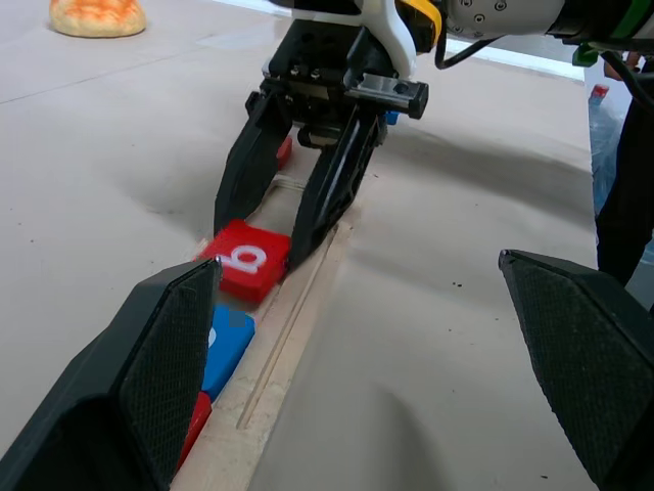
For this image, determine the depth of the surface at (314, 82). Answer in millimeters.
Estimated at 171 mm.
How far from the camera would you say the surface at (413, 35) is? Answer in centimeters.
Roughly 20.4 cm.
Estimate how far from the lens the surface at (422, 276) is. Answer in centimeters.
I'd say 19.2 cm.
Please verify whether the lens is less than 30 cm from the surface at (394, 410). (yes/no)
yes
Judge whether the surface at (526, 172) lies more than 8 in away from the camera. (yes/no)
yes
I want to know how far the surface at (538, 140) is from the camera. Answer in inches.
About 13.1 in from the camera.
